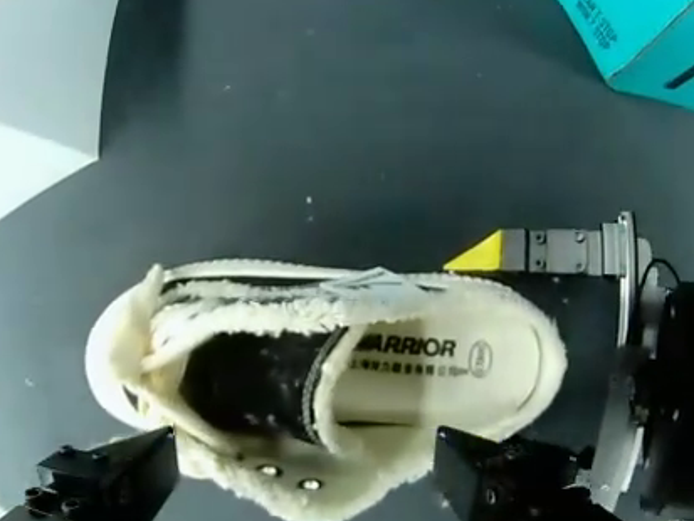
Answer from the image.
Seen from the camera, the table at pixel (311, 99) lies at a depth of twenty-one centimetres.
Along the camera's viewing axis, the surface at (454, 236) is twenty centimetres out.
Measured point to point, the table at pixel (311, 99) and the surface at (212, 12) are thirteen centimetres apart.
